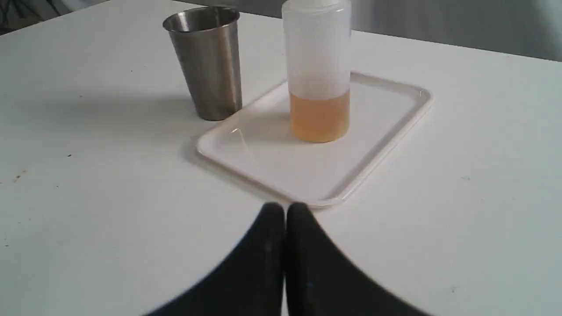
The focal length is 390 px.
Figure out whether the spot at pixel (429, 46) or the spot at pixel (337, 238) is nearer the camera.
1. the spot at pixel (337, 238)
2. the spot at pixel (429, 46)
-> 1
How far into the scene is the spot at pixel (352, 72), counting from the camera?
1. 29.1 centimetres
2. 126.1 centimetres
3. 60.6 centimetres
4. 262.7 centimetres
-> 3
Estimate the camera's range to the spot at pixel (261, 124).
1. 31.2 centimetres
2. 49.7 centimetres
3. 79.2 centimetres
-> 2
